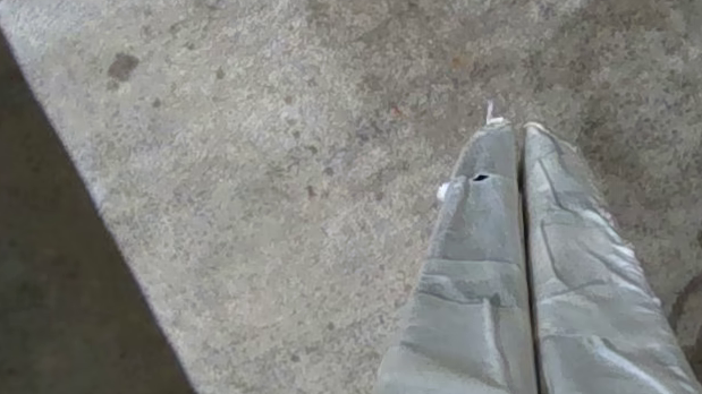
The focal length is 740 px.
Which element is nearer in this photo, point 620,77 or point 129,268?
point 620,77

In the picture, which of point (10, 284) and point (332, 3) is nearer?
point (332, 3)

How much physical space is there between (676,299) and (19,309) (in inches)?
19.89

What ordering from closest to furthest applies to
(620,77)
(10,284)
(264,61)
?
(620,77) < (264,61) < (10,284)

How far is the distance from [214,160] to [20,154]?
0.150 meters

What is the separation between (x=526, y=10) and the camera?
1.730 feet

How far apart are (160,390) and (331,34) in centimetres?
30.5

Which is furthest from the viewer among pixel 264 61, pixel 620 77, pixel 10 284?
pixel 10 284

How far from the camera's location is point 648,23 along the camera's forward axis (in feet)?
1.688

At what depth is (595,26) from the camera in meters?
0.520

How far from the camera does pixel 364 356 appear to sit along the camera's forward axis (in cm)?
56.8

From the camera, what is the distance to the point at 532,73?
1.740 feet

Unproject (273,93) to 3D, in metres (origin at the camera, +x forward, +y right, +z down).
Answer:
(0.561, -0.056, -0.078)

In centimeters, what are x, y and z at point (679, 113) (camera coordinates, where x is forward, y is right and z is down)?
(51.6, 24.4, -6.2)

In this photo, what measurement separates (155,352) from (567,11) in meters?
0.408

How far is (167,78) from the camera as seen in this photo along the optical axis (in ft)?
1.879

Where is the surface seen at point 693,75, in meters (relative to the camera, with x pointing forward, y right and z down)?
(0.512, 0.253, -0.090)

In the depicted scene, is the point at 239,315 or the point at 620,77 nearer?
the point at 620,77

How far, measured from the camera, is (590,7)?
52.0 cm

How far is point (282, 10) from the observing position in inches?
21.85

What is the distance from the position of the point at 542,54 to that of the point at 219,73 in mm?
243

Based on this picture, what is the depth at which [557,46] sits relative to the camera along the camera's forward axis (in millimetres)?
526

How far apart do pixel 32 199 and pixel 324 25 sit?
0.262 m
